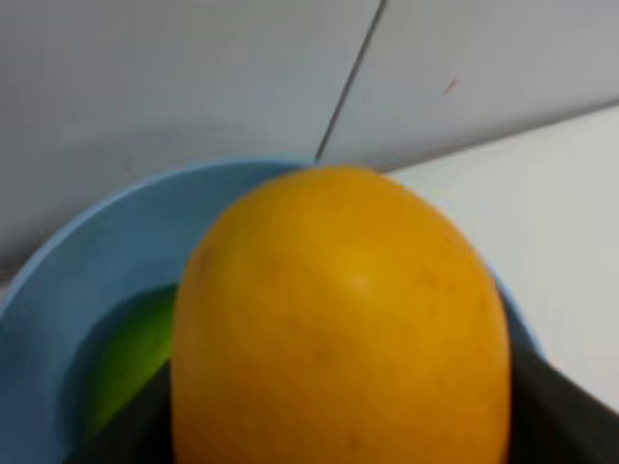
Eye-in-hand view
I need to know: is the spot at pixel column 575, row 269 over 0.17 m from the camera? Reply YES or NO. YES.
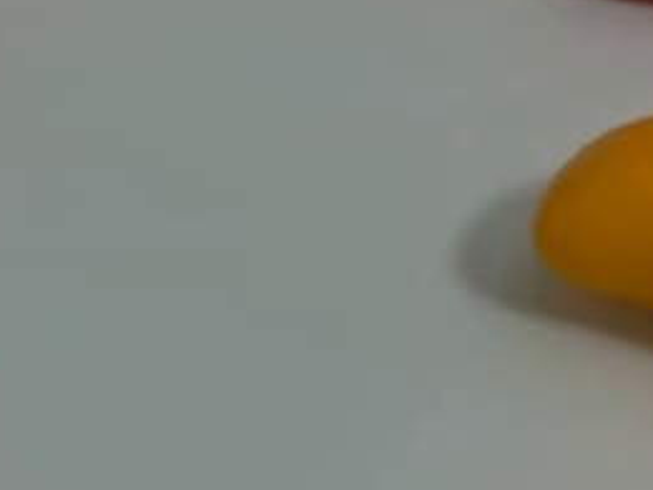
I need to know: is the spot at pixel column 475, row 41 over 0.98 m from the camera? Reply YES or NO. NO.
